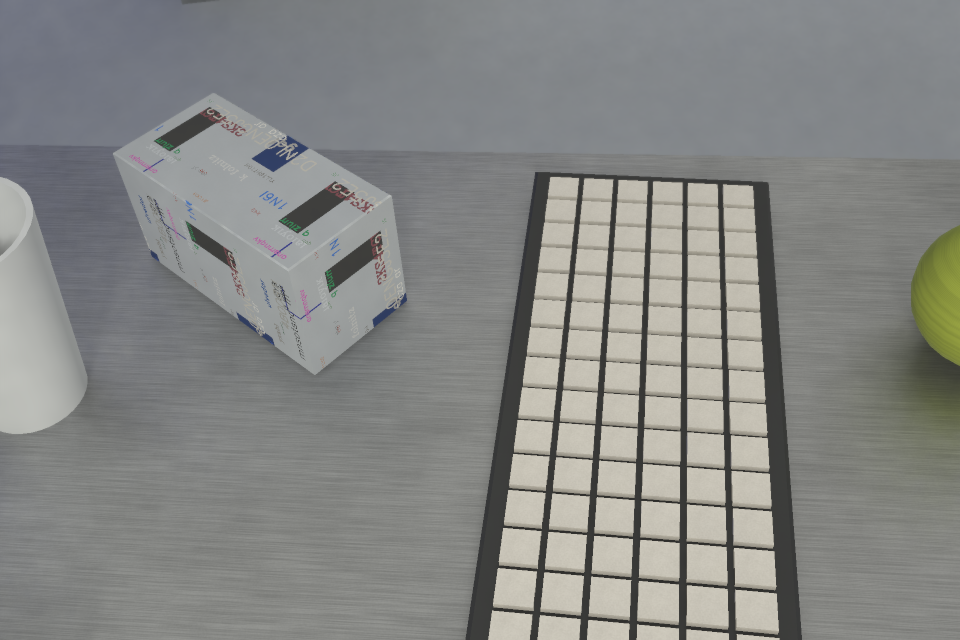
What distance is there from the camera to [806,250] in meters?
0.58

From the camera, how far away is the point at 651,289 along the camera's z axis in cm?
54.3

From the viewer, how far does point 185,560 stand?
471 mm

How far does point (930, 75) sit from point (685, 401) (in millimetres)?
1779

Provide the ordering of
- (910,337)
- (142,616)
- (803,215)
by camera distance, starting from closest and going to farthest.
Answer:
(142,616) < (910,337) < (803,215)

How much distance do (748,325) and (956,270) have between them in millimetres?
95

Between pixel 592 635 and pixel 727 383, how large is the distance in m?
0.14

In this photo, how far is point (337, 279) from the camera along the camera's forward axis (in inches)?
20.24

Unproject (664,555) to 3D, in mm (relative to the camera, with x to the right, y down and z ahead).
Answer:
(75, 96, 441)

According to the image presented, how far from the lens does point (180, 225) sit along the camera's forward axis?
54.3 centimetres

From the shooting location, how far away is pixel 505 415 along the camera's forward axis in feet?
1.63

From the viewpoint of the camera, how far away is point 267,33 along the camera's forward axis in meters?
2.25

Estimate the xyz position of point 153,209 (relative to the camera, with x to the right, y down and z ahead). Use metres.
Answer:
(-0.168, -0.057, 0.556)

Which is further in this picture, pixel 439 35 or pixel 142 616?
pixel 439 35

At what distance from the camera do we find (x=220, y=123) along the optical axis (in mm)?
560

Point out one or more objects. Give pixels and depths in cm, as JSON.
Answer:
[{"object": "box", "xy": [266, 228], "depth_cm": 50.3}]

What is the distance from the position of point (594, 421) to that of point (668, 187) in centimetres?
16.6
